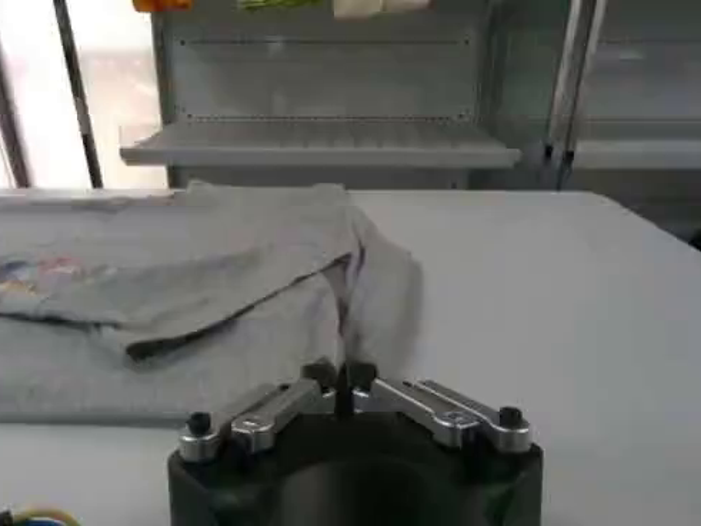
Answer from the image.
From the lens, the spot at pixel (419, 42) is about 1.30 metres away.
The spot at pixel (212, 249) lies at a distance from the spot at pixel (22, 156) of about 1.72 metres.
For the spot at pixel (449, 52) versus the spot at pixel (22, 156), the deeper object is the spot at pixel (22, 156).
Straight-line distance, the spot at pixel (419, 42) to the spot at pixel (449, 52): 0.09 metres.
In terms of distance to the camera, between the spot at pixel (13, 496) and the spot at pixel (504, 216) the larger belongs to the spot at pixel (504, 216).
